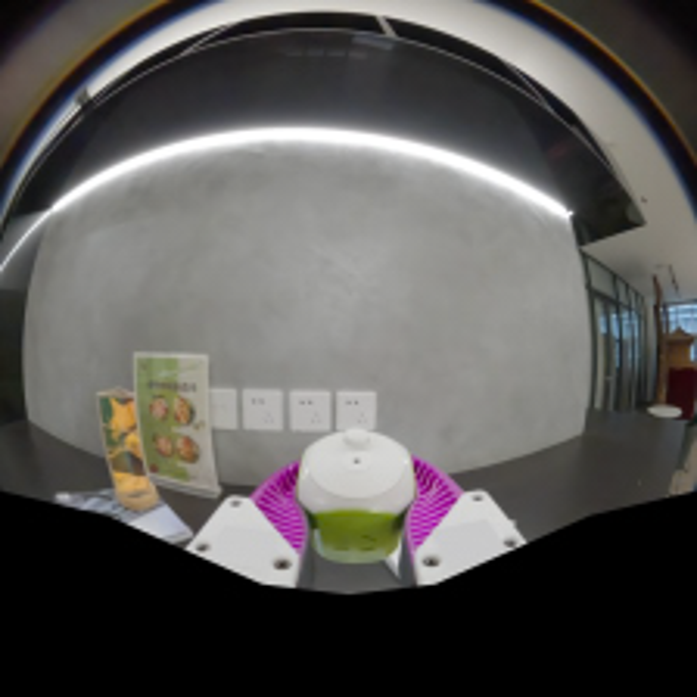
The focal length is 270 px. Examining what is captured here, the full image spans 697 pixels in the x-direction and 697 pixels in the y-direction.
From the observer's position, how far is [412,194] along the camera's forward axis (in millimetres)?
645

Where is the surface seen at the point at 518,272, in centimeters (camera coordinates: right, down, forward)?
(51.9, -23.2, 69.6)

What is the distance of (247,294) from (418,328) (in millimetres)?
400

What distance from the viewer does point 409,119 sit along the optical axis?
0.613m

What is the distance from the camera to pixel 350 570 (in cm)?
29.0

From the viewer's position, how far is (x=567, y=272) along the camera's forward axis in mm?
751

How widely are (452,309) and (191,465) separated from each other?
0.718 meters

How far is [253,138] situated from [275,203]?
283mm

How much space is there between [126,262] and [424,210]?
82.7 centimetres

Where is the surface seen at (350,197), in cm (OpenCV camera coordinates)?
(0.3, -37.9, 61.5)

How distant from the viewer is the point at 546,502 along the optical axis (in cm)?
38.0

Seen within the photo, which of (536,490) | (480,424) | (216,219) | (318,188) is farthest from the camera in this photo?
(480,424)

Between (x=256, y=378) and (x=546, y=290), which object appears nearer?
(x=256, y=378)

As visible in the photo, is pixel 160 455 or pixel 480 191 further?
pixel 480 191

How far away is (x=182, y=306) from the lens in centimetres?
53.7

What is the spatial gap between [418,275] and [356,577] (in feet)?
2.079

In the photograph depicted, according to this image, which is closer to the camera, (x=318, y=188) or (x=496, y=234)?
(x=318, y=188)

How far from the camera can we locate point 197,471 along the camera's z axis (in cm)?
47.9

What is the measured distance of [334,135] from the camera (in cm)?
61.7

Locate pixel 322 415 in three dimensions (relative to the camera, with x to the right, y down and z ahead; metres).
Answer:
(-0.058, 0.147, 0.578)

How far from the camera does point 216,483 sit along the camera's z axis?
0.482 meters

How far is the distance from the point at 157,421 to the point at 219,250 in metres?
0.418

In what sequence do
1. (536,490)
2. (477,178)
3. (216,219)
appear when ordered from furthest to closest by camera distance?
(477,178) > (216,219) > (536,490)
